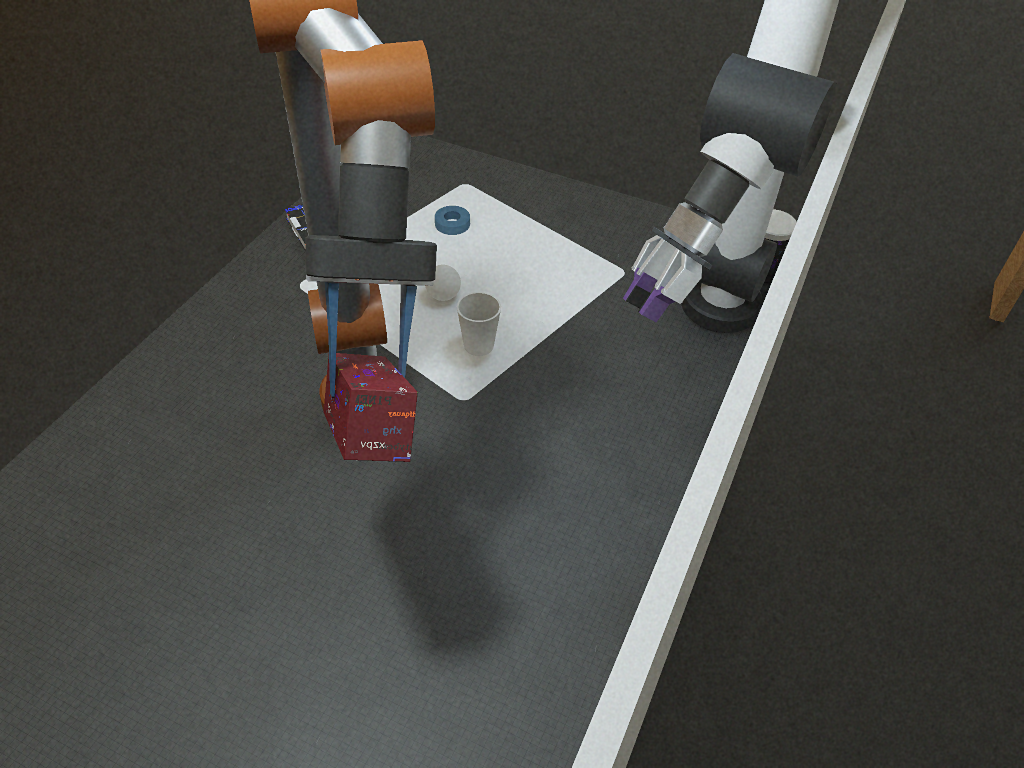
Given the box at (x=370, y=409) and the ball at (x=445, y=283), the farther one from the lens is the ball.
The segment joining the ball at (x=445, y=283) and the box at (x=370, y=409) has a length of 2 feet.
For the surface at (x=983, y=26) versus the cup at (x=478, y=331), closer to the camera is the cup at (x=478, y=331).
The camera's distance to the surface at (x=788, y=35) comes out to 3 feet.
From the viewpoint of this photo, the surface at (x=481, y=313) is 5 feet away.
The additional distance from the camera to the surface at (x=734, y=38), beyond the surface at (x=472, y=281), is 7 feet.
